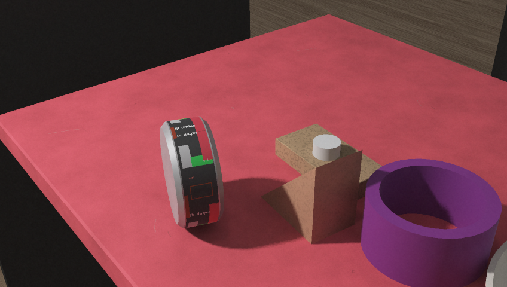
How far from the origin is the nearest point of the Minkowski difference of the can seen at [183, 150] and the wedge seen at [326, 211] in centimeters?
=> 4.3 cm
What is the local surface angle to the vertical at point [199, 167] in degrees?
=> 39 deg
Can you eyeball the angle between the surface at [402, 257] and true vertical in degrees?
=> 0 deg
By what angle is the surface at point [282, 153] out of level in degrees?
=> 90 deg
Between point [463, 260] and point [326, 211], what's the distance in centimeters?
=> 10.3 cm
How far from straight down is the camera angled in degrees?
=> 58 deg
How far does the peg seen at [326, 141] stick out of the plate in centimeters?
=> 1.3 cm
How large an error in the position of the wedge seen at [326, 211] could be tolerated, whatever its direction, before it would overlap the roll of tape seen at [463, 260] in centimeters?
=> 0.7 cm
